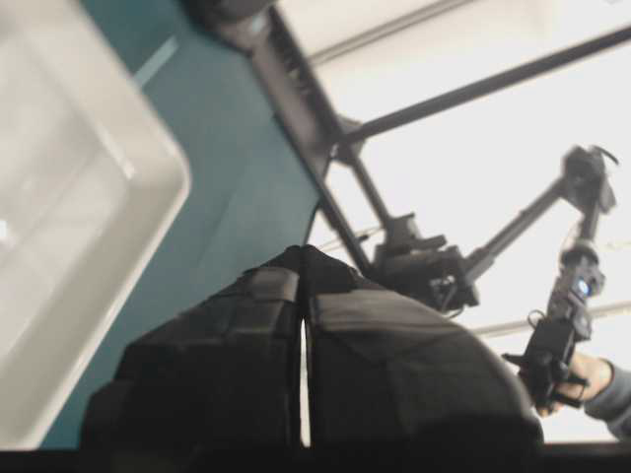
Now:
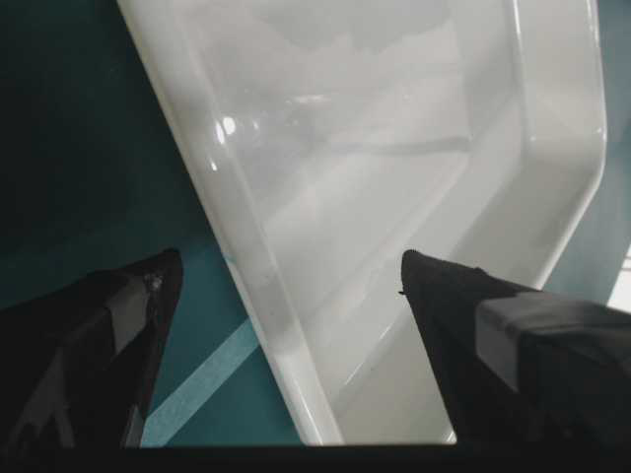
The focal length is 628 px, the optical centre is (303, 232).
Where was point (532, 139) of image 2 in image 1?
[130, 177]
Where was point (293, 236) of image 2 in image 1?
out of view
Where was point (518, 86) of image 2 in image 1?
[99, 144]
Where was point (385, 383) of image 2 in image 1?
[21, 376]
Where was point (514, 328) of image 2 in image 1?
on the gripper
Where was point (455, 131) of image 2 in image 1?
[37, 191]
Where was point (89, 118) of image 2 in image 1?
out of view
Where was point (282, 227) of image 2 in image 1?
out of view
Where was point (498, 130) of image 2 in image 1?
[89, 179]
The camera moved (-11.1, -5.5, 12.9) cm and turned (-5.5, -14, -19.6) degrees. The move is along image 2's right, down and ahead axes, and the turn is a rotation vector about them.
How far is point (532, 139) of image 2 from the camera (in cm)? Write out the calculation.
Match in image 1: (130, 177)
Lens distortion: small
Corrected for the turn = (130, 177) rotated by (5.5, 14, 19.6) degrees = (321, 91)
Parallax in x = 321 - 532 = -211 px
Pixels from centre = 321 - 303 = 18 px
Depth = (focal length * move right - pixels from centre * move ahead) / parallax = (628 * (-11.1) - 18 * 12.9) / (-211) = (-6970.8 - 232.2) / (-211) = -7203 / (-211) = 34.1 cm
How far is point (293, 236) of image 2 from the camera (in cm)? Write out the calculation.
Match in image 1: out of view, so can't triangulate
Depth ≈ 20.1 cm
